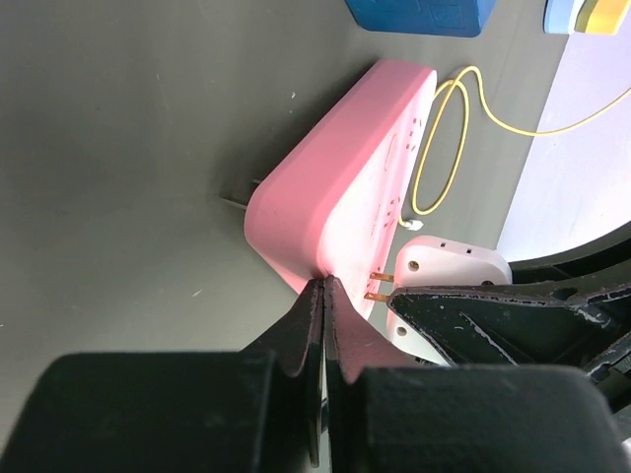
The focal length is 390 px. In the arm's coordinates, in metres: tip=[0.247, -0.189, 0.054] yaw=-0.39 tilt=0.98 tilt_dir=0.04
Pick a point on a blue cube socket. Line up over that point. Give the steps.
Blue cube socket: pixel (460, 19)
Spot straight below the gripper: (244, 251)
Gap right in the picture ≈ 0.074 m
Gap up in the picture ≈ 0.090 m
Picture right, in the arm's axes = (cos(yaw), sin(yaw)) = (cos(-0.39), sin(-0.39)) = (0.925, -0.380)
Picture up, in the arm's axes = (-sin(yaw), cos(yaw)) = (0.380, 0.925)
Move = gap right · picture right + gap up · picture up = 0.074 · (0.925, -0.380) + 0.090 · (0.380, 0.925) = (0.103, 0.055) m
New position = tip + move = (0.247, -0.189) + (0.103, 0.055) = (0.350, -0.134) m
Length of the move = √(0.103² + 0.055²) = 0.117 m
Lined up already (within 0.02 m)? 0.117 ≥ 0.02, so no
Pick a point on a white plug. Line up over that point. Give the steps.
White plug: pixel (412, 226)
Spot straight below the gripper: (244, 251)
Gap right in the picture ≈ 0.175 m
Gap up in the picture ≈ -0.060 m, ignoring height (the point only appears above the landing spot because of the viewpoint)
Picture right, in the arm's axes = (cos(yaw), sin(yaw)) = (cos(-0.39), sin(-0.39)) = (0.925, -0.380)
Picture up, in the arm's axes = (-sin(yaw), cos(yaw)) = (0.380, 0.925)
Move = gap right · picture right + gap up · picture up = 0.175 · (0.925, -0.380) + (-0.060) · (0.380, 0.925) = (0.139, -0.122) m
New position = tip + move = (0.247, -0.189) + (0.139, -0.122) = (0.386, -0.311) m
Length of the move = √(0.139² + (-0.122)²) = 0.185 m
Lined up already (within 0.02 m)? 0.185 ≥ 0.02, so no
